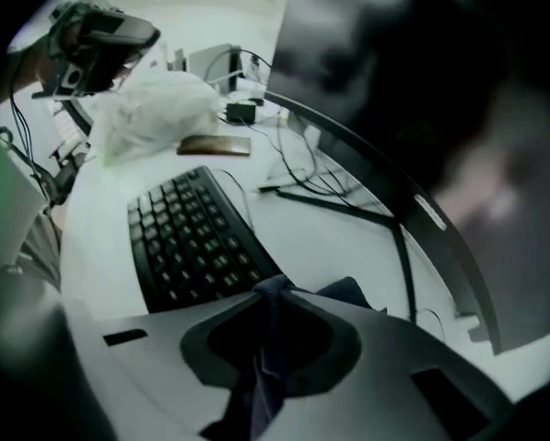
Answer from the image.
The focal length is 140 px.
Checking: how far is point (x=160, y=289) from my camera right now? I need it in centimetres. About 10.4 cm
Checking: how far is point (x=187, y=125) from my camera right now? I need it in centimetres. About 24.3 cm
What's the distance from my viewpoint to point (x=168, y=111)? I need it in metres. About 0.192 m
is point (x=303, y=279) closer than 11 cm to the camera No
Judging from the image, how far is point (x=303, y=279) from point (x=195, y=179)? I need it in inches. About 7.8 in
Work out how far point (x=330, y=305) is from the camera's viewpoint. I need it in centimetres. About 7.1 cm
